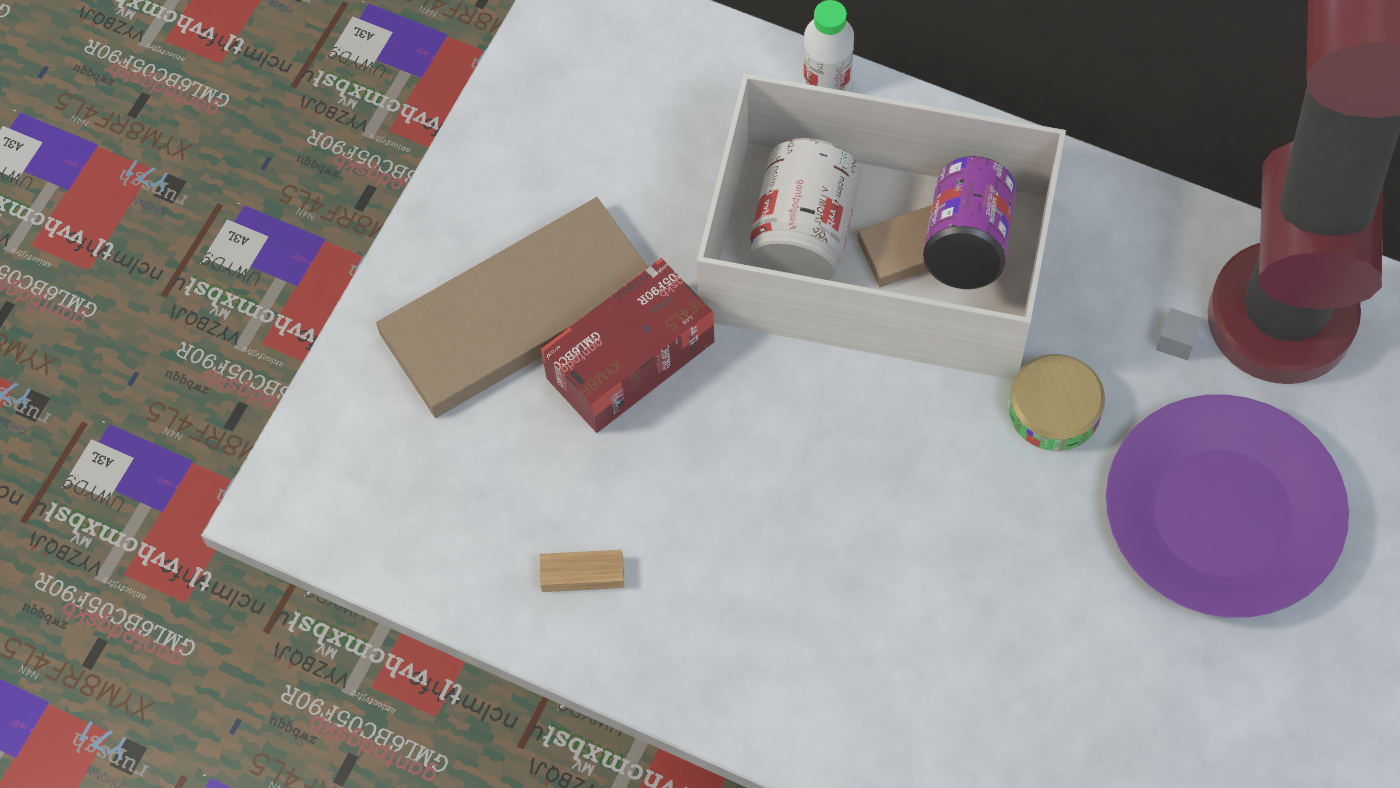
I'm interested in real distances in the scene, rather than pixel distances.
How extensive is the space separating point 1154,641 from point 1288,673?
0.387 ft

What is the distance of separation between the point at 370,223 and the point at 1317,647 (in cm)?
158.9

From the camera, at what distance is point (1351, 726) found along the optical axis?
211.4cm

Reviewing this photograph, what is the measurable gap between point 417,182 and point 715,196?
32.4cm

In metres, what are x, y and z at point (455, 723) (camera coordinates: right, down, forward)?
(-0.300, 0.405, 3.009)

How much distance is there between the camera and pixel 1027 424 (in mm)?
2204

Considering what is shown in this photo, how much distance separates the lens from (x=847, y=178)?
7.436 feet

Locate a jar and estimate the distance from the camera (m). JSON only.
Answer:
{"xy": [805, 208], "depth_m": 2.235}

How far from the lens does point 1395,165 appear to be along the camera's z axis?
9.011ft

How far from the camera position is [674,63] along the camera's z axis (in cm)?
241.0

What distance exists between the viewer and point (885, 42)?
117.78 inches

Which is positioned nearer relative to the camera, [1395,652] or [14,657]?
[1395,652]

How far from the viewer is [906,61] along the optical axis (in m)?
3.01

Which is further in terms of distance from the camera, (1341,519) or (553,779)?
(553,779)

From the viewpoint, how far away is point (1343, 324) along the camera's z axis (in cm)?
223.6

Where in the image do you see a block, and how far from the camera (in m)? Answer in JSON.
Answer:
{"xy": [581, 570], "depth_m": 2.169}

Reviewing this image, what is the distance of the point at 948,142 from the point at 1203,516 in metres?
0.42

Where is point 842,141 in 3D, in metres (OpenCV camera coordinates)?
(0.135, -0.240, 2.325)

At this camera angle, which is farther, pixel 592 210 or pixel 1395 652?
pixel 592 210
